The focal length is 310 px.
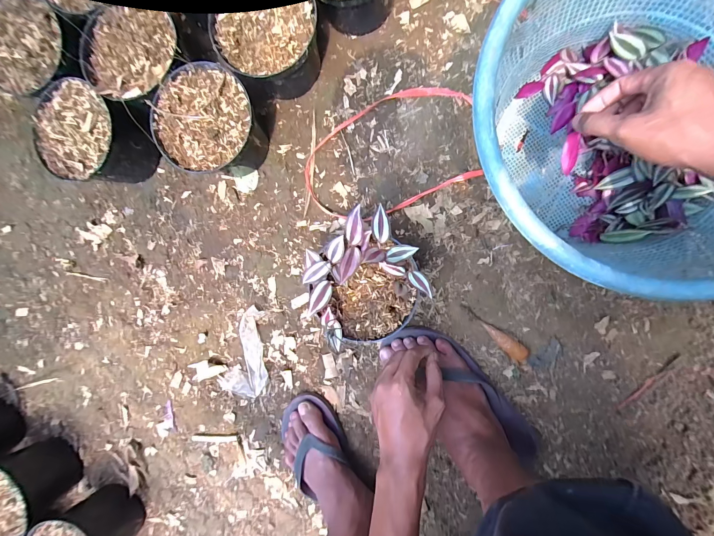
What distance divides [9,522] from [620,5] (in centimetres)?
120.0

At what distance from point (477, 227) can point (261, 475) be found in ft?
1.900

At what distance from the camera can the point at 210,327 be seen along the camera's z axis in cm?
56.3

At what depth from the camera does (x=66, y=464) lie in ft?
1.962

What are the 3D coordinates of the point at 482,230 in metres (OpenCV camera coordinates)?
(0.198, -0.059, 0.481)

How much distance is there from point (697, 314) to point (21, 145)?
116.9 centimetres

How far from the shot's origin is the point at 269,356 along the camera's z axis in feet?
1.790

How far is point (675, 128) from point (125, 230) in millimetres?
769

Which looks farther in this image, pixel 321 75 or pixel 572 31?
pixel 321 75

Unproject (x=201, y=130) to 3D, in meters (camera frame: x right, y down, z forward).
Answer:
(-0.219, -0.194, 0.430)

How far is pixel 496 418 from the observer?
0.460m

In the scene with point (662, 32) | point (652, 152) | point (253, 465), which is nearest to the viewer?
point (652, 152)

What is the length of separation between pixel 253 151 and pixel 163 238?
9.13 inches

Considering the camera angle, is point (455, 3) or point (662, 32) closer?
point (662, 32)

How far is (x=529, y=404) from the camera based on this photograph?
47.5 cm

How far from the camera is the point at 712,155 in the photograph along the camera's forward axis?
0.804 feet

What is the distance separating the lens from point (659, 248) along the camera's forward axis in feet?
1.212

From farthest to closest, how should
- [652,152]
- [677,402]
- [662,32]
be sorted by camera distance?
1. [677,402]
2. [662,32]
3. [652,152]

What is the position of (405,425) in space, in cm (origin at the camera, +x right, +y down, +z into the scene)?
(5.5, 18.0, 35.0)

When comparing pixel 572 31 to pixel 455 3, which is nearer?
pixel 572 31

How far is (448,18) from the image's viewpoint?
1.563ft

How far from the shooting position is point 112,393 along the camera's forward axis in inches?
23.99

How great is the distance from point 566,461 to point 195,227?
714mm
